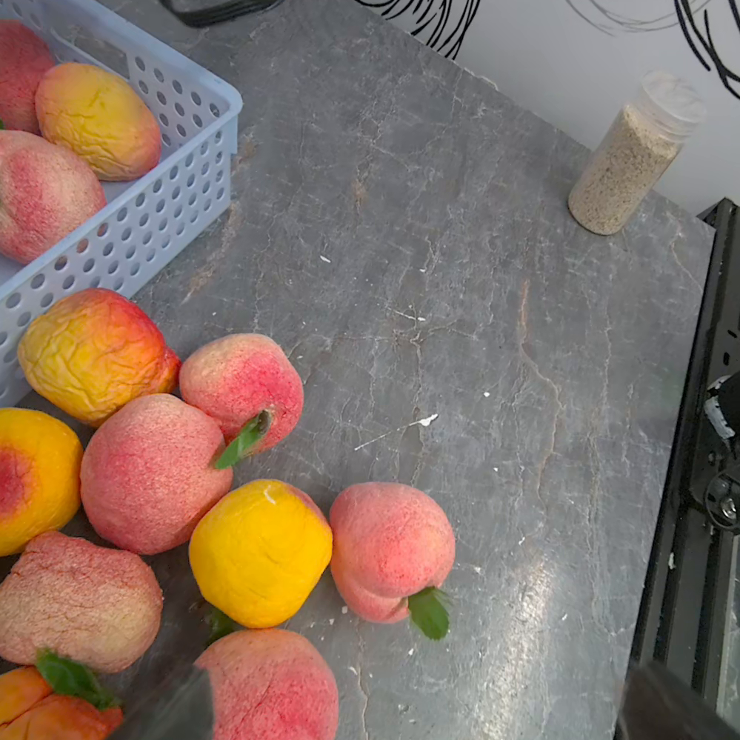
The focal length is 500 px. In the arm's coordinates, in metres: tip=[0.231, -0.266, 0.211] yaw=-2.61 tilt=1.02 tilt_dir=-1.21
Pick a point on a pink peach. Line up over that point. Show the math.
Pink peach: at (268, 724)
Where the gripper would land: (327, 699)
Error right in the picture ≈ -0.024 m
Error up in the picture ≈ -0.008 m
Picture right, in the arm's axes = (cos(yaw), sin(yaw)) = (cos(-2.61), sin(-2.61)) = (-0.862, -0.507)
Picture up, in the arm's axes = (-sin(yaw), cos(yaw)) = (0.507, -0.862)
Move = error right × picture right + error up × picture up = -0.024 × (-0.862, -0.507) + (-0.008) × (0.507, -0.862) = (0.017, 0.019) m
Goal = tip + move = (0.231, -0.266) + (0.017, 0.019) = (0.248, -0.247) m
Length of the move = √(0.017² + 0.019²) = 0.025 m
Lined up before moving (within 0.02 m)? 0.025 ≥ 0.02, so no
